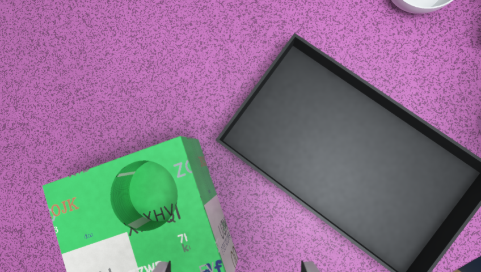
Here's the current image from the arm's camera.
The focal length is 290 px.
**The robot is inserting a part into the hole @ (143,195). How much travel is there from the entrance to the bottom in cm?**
Around 2.9 centimetres

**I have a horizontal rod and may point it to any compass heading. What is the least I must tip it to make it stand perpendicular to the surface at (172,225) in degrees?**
Around 90°

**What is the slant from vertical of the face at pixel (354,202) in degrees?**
Around 90°

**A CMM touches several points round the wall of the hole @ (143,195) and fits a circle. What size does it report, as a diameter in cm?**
Around 5.0 centimetres

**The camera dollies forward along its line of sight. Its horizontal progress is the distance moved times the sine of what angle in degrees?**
Around 6°

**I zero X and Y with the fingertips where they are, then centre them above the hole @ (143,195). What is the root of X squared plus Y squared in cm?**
Around 7.7 centimetres

